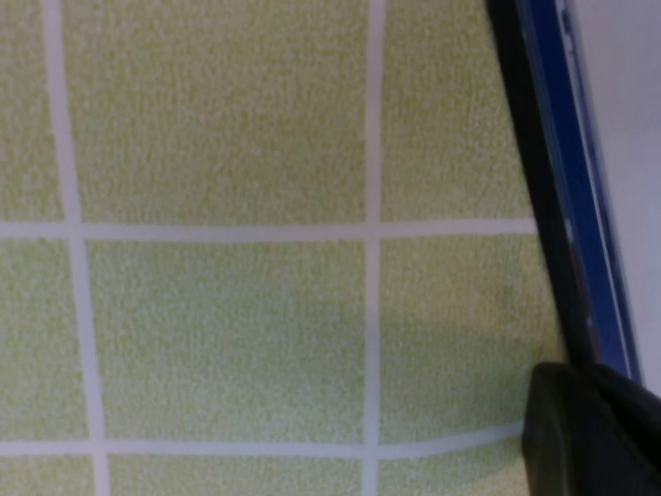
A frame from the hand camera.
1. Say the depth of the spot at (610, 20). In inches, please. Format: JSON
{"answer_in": 5.0}
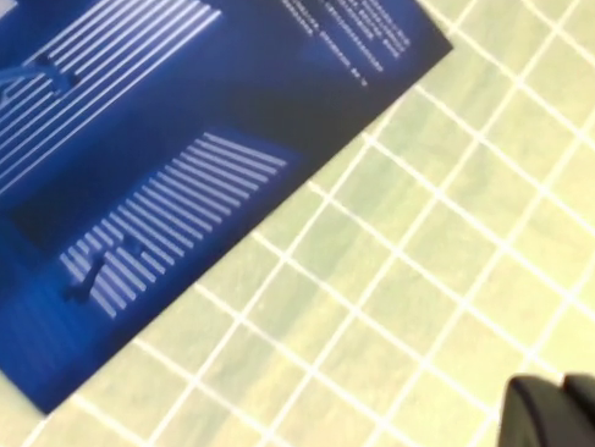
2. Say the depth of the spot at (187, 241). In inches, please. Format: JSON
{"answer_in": 15.0}
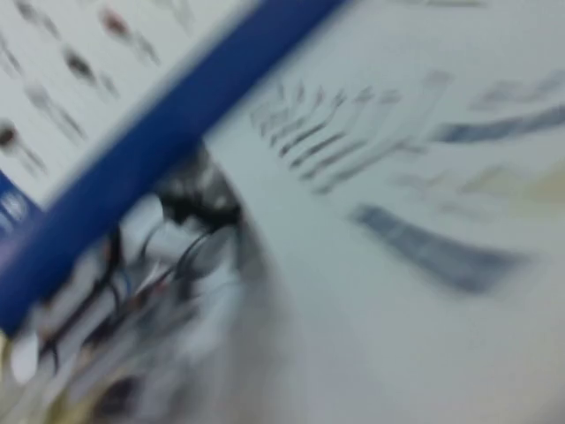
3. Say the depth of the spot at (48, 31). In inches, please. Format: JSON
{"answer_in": 10.5}
